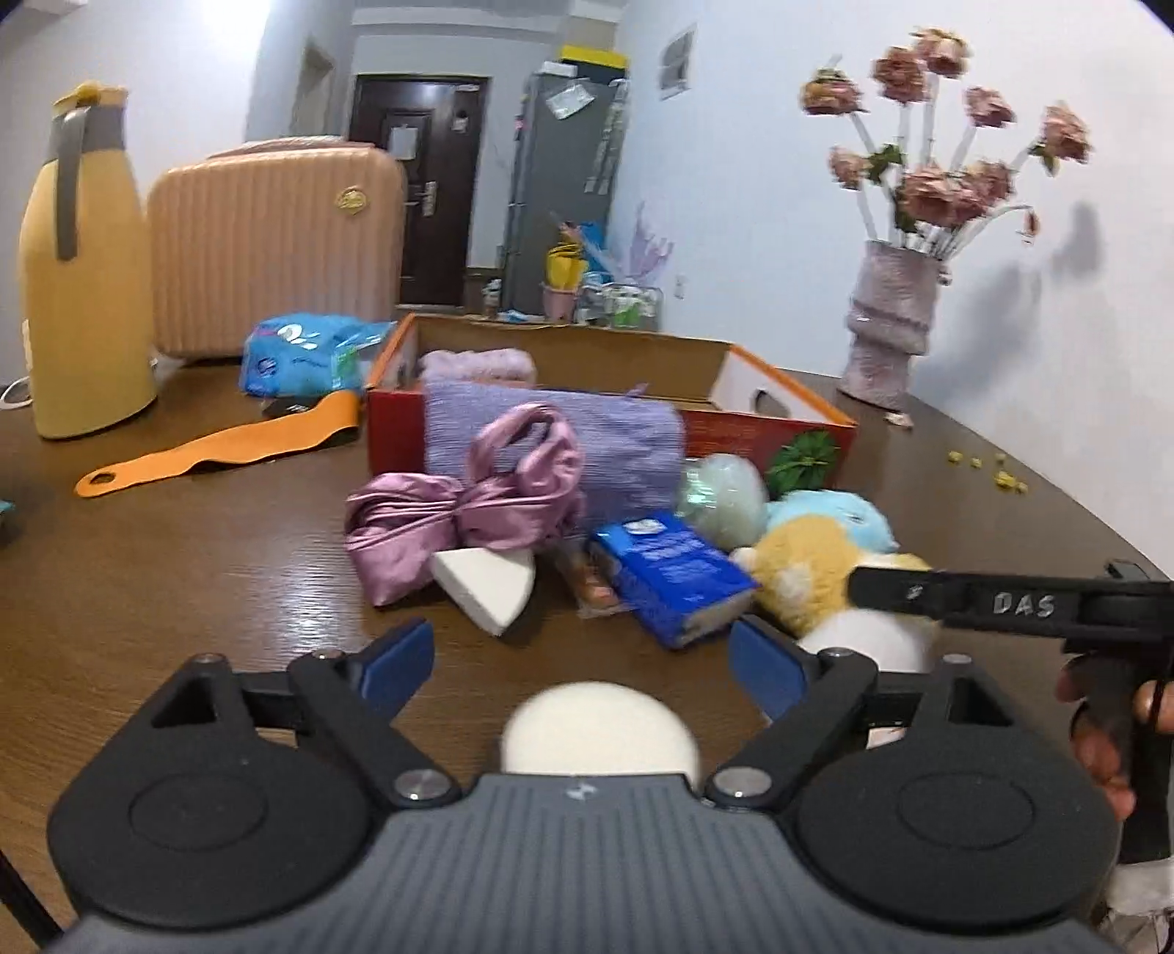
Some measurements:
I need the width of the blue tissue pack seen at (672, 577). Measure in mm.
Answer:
72 millimetres.
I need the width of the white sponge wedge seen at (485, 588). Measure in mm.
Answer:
38 millimetres.
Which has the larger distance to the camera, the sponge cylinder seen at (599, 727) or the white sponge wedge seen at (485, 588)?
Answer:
The white sponge wedge.
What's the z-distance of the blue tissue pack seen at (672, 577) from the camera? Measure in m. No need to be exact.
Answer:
0.24 metres.
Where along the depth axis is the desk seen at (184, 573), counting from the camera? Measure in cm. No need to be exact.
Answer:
22 centimetres.
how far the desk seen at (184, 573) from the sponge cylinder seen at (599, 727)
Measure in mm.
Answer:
220 millimetres.
